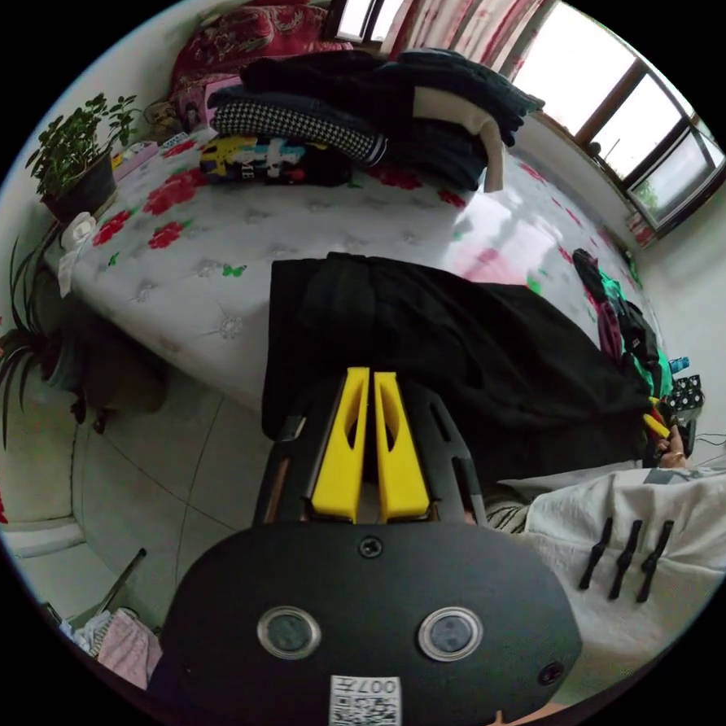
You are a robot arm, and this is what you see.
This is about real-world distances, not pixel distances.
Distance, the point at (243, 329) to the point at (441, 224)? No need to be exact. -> About 53 centimetres.
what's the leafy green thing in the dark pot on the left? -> a potted plant
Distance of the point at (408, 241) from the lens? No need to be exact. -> About 46 centimetres.
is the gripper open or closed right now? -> closed, or very nearly
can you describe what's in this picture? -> a gripper with yellow fingers is in front of a black garment laid on a bed with a white floral cover, with stacked folded clothes behind it, potted plants on the left and windows on the right.
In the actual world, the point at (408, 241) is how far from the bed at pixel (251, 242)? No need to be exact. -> About 33 centimetres.
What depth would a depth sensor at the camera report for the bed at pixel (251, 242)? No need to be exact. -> About 39 centimetres.
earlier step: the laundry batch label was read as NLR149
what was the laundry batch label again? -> NLR149
